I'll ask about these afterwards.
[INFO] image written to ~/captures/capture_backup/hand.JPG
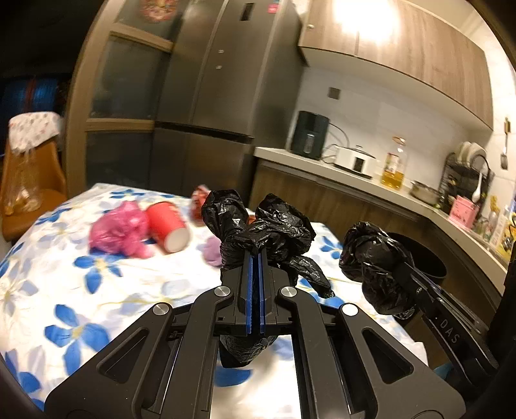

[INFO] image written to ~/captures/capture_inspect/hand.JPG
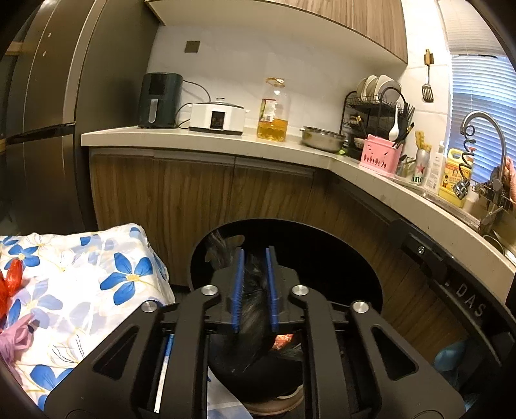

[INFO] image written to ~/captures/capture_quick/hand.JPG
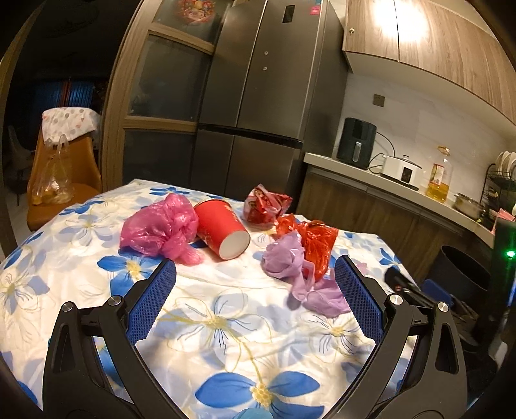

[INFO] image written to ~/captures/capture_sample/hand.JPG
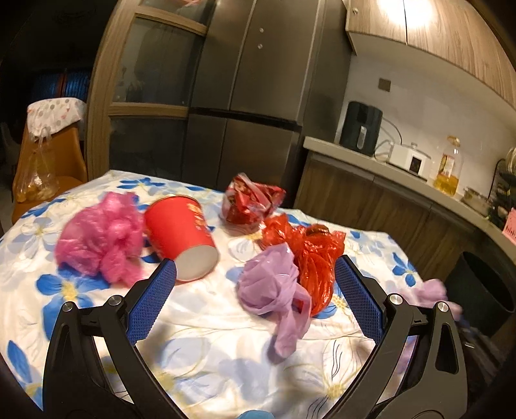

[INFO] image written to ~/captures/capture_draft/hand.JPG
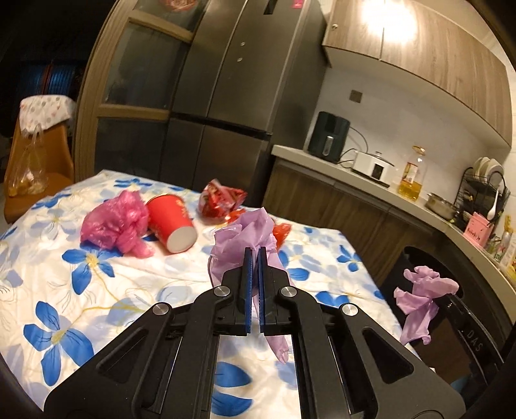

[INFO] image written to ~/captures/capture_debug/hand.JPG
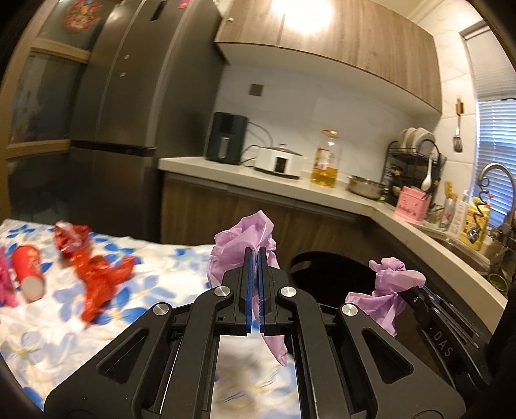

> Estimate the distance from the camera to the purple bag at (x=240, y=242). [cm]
12.5
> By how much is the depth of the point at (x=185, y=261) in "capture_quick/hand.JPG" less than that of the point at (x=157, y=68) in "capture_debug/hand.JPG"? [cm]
36.0
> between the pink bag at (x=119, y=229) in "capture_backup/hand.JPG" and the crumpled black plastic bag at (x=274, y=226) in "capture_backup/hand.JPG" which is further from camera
pink bag
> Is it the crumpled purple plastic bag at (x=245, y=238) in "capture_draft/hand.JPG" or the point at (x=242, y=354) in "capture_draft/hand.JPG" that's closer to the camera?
crumpled purple plastic bag at (x=245, y=238) in "capture_draft/hand.JPG"
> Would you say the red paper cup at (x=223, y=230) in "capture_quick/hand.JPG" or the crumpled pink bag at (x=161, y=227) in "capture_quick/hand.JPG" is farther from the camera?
red paper cup
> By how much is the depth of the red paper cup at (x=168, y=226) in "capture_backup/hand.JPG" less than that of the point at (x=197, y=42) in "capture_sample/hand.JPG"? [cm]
60.1
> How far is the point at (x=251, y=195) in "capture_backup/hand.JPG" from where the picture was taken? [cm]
108.4
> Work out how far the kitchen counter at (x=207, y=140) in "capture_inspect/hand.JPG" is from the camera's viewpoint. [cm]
60.2
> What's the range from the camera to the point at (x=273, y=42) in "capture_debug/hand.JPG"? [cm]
80.4
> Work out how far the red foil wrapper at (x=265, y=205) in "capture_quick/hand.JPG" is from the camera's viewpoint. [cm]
35.6
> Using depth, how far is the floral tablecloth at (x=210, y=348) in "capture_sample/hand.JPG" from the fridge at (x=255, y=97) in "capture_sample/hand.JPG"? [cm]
87.6
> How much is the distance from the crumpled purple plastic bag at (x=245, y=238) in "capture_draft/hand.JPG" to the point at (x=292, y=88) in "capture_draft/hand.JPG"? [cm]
96.9
